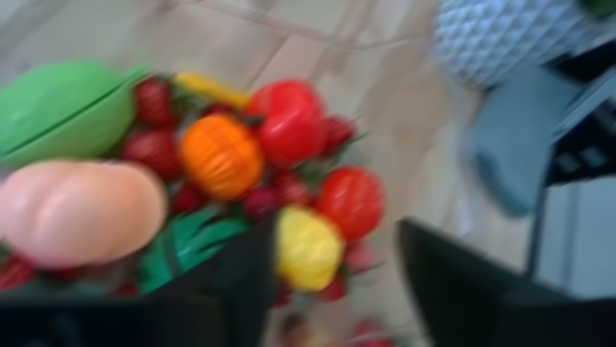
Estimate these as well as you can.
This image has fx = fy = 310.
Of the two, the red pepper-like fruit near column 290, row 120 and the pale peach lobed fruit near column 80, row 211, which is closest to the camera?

the pale peach lobed fruit

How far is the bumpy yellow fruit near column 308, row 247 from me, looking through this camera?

roughly 18.9 centimeters

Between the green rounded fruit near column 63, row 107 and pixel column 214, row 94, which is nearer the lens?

the green rounded fruit near column 63, row 107

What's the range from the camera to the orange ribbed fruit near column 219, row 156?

roughly 17.1 centimeters

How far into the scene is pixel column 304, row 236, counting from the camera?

roughly 18.9 centimeters

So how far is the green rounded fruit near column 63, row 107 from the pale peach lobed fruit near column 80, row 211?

roughly 5.6 centimeters

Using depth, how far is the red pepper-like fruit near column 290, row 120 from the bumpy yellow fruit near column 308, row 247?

roughly 7.9 centimeters

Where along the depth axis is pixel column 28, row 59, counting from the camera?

roughly 18.5 centimeters

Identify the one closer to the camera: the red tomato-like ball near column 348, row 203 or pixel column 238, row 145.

pixel column 238, row 145

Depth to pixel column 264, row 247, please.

roughly 8.3 centimeters

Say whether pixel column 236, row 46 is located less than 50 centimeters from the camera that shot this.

yes

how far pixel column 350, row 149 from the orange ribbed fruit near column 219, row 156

roughly 13.7 centimeters

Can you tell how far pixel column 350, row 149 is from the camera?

roughly 27.8 centimeters

